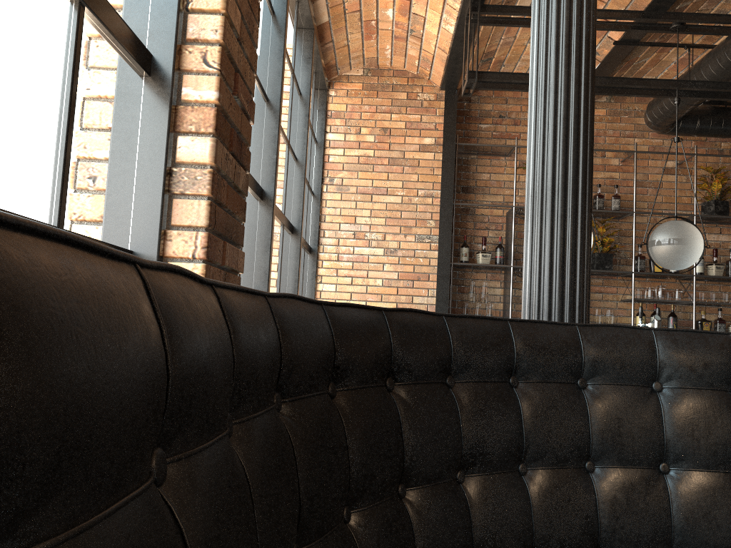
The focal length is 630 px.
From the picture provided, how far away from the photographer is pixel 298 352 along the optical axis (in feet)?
2.62

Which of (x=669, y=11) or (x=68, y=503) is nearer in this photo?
(x=68, y=503)

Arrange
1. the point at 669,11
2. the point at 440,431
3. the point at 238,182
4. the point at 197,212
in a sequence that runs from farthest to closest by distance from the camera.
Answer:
the point at 669,11, the point at 238,182, the point at 197,212, the point at 440,431

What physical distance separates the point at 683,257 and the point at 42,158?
3967mm

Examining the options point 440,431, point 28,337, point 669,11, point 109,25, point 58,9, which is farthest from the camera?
point 669,11

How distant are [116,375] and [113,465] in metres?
0.04

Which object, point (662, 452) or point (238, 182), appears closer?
point (662, 452)

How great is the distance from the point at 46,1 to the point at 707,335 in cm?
158

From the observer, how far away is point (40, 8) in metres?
1.24

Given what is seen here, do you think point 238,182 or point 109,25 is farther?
point 238,182

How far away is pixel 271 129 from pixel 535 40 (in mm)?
1842

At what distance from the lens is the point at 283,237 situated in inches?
173

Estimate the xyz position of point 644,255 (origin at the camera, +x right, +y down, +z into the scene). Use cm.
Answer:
(277, -18, 628)

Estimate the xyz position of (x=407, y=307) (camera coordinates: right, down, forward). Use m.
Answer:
(0.39, 0.31, 5.88)

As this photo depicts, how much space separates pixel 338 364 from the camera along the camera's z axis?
94cm

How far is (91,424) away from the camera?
27 cm

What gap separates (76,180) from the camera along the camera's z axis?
1.42 meters

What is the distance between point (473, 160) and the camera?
6.40 m

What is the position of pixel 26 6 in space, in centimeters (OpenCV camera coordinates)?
(-64, -50, 119)

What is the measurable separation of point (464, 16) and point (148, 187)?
3.57 meters

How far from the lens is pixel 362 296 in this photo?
5902mm

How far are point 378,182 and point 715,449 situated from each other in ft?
15.9

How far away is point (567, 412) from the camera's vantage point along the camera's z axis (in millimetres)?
1332
